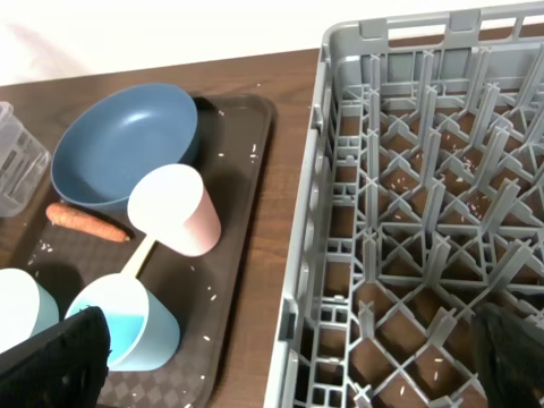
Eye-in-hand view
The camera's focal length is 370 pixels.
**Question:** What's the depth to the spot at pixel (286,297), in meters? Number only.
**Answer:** 0.262

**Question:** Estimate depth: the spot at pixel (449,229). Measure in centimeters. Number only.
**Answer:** 34.7

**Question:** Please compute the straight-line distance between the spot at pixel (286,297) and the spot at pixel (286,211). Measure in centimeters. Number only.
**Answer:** 16.4

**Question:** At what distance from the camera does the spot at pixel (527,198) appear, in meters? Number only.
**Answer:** 0.348

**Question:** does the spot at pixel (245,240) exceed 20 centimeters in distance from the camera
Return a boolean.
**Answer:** True

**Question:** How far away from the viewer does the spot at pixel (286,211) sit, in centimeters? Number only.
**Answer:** 41.5

